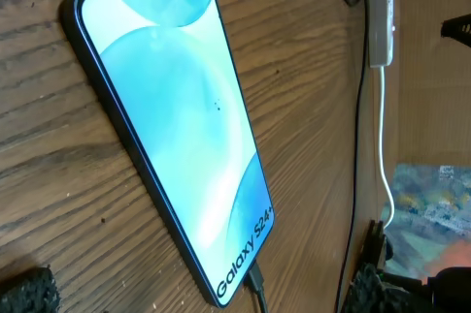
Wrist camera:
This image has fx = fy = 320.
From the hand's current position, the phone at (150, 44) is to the left.
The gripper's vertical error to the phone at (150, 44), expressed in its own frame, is 0.065m up.
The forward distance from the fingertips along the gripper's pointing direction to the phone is 0.051m.
